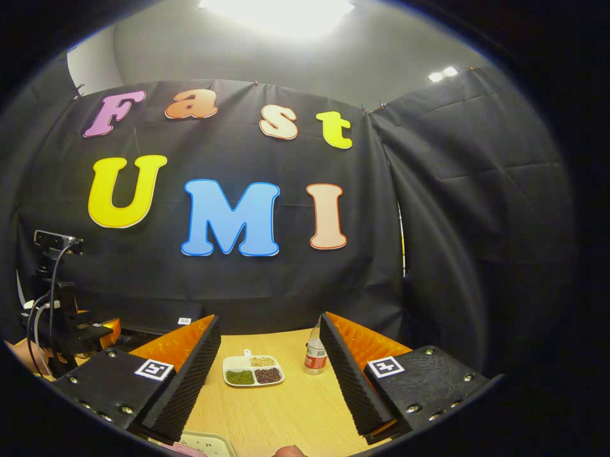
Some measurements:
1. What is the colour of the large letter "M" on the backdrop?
Blue
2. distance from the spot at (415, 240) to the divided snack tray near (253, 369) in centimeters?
The distance is about 87.0 centimeters.
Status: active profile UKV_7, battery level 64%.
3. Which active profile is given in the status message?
The active profile is UKV_7.
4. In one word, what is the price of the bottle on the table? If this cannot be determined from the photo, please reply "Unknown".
Unknown
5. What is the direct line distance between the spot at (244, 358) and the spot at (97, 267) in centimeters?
Close to 60.0 centimeters.
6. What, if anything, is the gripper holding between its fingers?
Nothing
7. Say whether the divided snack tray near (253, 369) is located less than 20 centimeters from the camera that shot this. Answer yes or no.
no
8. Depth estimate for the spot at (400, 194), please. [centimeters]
It's 94.5 centimeters away.
